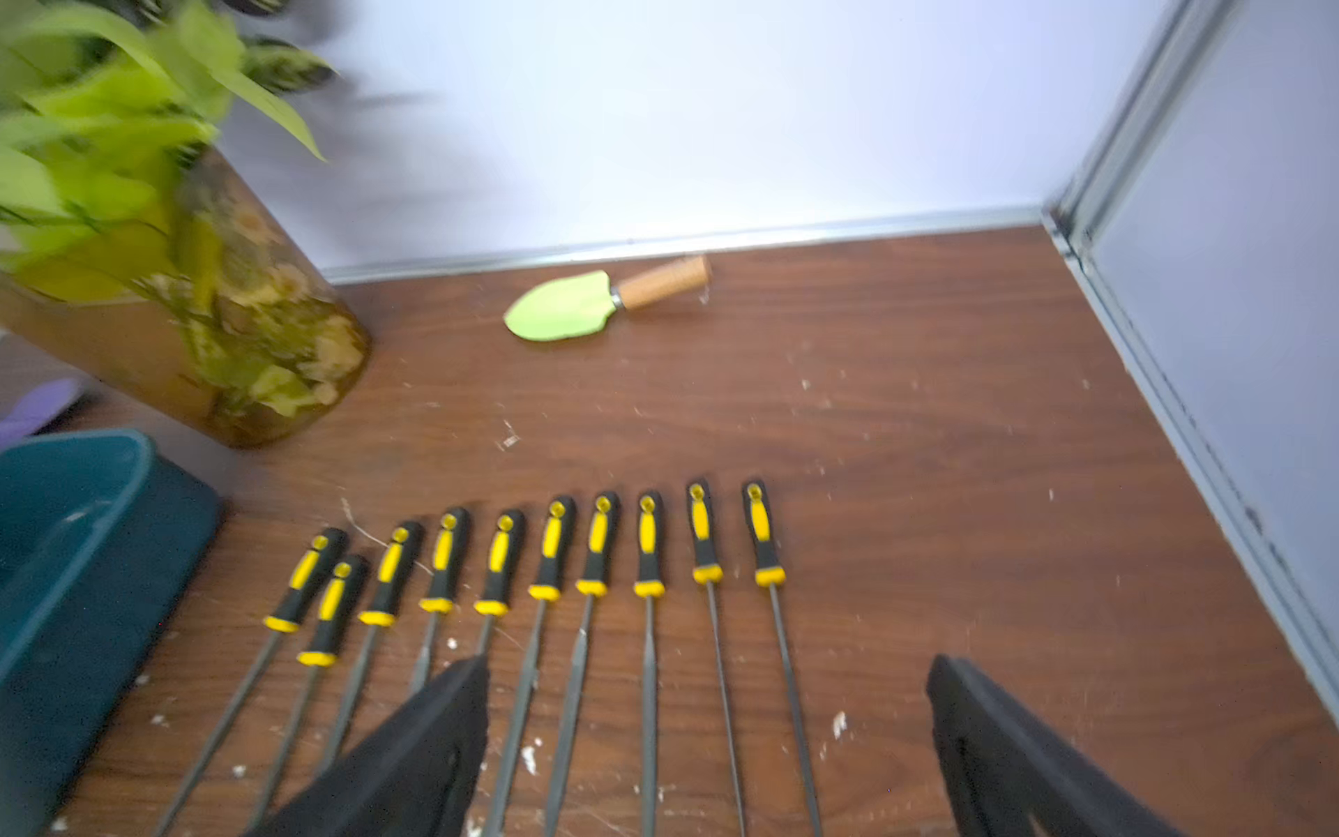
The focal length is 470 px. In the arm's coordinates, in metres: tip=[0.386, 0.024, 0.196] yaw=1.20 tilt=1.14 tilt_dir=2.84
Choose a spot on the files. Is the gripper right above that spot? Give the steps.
Files: at (551, 551)
Where the gripper would land: (738, 770)
Gap right in the image: about -0.113 m
Gap up in the image: about 0.108 m
Image right, in the arm's axes = (cos(yaw), sin(yaw)) = (cos(1.20), sin(1.20)) = (0.362, 0.932)
Image up, in the arm's axes = (-sin(yaw), cos(yaw)) = (-0.932, 0.362)
Move = gap right * image right + gap up * image up = -0.113 * (0.362, 0.932) + 0.108 * (-0.932, 0.362) = (-0.142, -0.066) m
New position = tip + move = (0.386, 0.024) + (-0.142, -0.066) = (0.244, -0.042) m
Length of the move = sqrt((-0.142)^2 + (-0.066)^2) = 0.157 m
Lined up (within 0.02 m)? 0.157 >= 0.02, so no
